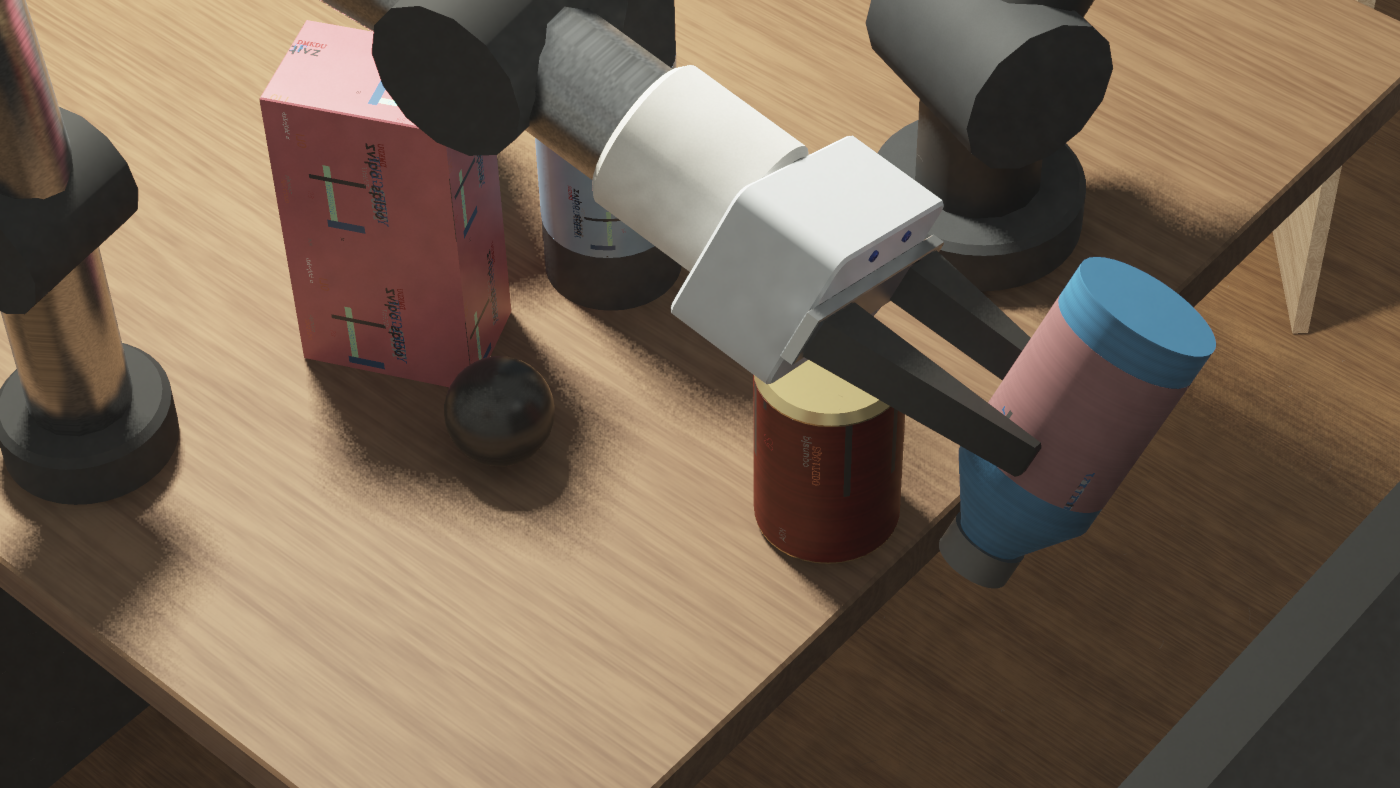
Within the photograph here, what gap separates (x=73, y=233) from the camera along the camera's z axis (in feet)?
4.323

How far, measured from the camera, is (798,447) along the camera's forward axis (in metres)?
1.334

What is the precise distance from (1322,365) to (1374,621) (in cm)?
165.9

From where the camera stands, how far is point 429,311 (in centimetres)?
144.4

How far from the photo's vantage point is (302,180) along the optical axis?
139.9cm

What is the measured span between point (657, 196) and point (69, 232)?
39.0 cm

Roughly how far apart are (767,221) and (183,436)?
1.817 feet

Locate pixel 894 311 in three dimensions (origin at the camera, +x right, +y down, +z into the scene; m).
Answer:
(0.106, -0.045, 1.517)

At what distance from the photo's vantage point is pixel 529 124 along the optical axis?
42.22 inches

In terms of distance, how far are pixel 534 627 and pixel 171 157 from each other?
0.413 metres

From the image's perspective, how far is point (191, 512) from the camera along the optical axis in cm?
142.7

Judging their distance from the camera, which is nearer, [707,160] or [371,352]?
[707,160]

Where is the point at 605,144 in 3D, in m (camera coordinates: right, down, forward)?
(-0.036, -0.094, 1.054)

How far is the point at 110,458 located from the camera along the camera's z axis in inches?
55.52

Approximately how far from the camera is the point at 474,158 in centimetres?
140.2

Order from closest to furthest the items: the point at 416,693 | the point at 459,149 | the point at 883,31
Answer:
1. the point at 459,149
2. the point at 416,693
3. the point at 883,31

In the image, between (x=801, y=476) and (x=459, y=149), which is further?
(x=801, y=476)

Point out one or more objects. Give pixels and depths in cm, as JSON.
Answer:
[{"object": "can", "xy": [825, 466], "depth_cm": 133.9}, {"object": "bottle", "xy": [1077, 415], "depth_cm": 100.0}]
